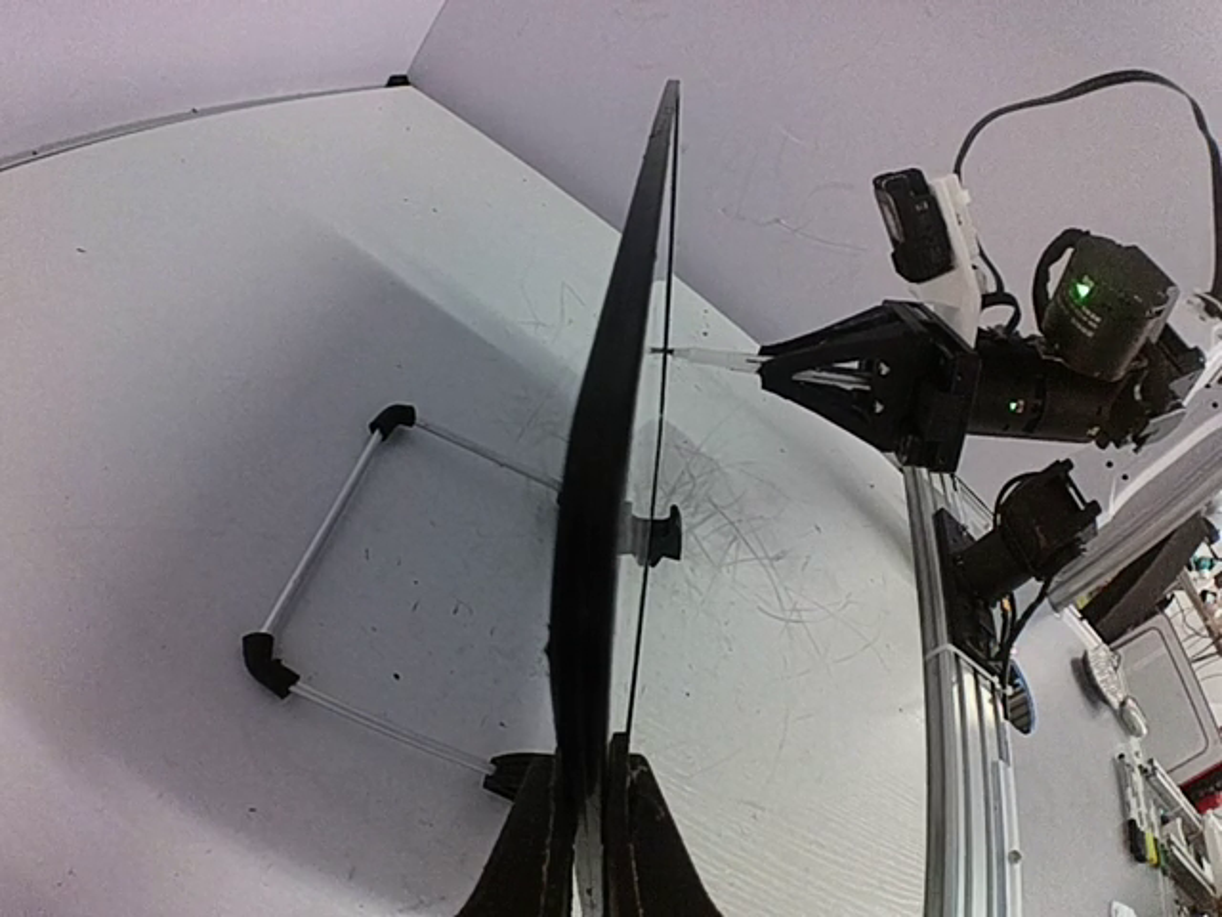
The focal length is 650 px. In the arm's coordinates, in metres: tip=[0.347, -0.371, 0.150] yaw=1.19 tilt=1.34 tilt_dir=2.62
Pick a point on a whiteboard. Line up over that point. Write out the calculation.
Whiteboard: at (615, 404)
Spot straight below the gripper: (368, 884)
Offset right in the picture ≈ -0.030 m, after correcting for the viewing angle (in raw pixels, the point is right of the landing spot)
Offset up in the picture ≈ 0.016 m
Picture right, in the arm's axes = (cos(yaw), sin(yaw)) = (cos(1.19), sin(1.19)) = (0.372, 0.928)
Picture up, in the arm's axes = (-sin(yaw), cos(yaw)) = (-0.928, 0.372)
Move = offset right · picture right + offset up · picture up = -0.030 · (0.372, 0.928) + 0.016 · (-0.928, 0.372) = (-0.026, -0.022) m
New position = tip + move = (0.347, -0.371) + (-0.026, -0.022) = (0.321, -0.393) m
Distance to move = √((-0.026)² + (-0.022)²) = 0.034 m
Lined up before moving (within 0.02 m)? 0.034 ≥ 0.02, so no
